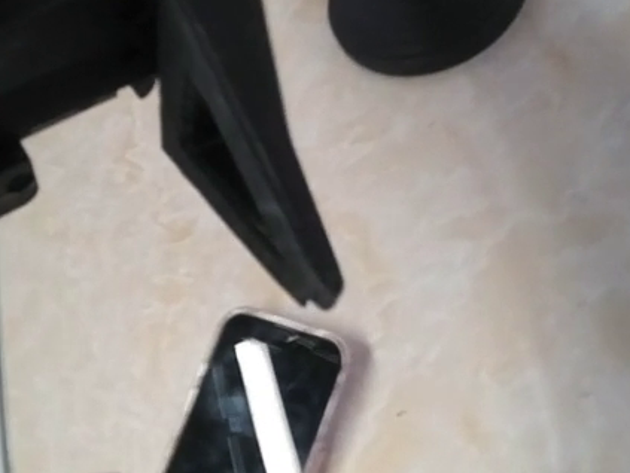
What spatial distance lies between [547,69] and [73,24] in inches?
10.31

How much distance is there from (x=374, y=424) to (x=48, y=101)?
20.5 centimetres

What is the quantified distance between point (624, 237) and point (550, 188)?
0.041 meters

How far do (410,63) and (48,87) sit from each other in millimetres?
240

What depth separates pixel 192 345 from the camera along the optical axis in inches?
15.05

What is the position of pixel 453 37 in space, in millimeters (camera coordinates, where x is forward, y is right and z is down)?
(372, 70, -99)

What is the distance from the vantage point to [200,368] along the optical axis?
364mm

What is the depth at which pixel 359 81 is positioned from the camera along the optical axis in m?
0.403

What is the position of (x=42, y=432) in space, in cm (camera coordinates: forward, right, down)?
(40.4, -15.2, 11.1)

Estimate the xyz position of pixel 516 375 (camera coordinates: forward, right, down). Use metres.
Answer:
(0.305, 0.082, 0.057)

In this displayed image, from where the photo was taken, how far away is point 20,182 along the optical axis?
186 mm

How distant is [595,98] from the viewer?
1.105ft

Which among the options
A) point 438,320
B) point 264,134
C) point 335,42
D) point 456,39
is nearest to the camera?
point 264,134

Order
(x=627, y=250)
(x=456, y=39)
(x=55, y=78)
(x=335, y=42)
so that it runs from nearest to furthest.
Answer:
(x=55, y=78), (x=627, y=250), (x=456, y=39), (x=335, y=42)

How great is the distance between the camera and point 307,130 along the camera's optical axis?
40.6 centimetres

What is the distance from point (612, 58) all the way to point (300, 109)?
0.166m

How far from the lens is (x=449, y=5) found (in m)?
0.378

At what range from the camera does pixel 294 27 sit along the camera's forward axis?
1.451 ft

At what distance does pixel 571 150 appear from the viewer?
0.333 metres

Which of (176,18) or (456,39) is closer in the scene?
(176,18)

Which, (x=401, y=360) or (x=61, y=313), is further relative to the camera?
(x=61, y=313)

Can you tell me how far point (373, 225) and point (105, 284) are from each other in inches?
6.49

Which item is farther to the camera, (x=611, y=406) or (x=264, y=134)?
(x=611, y=406)
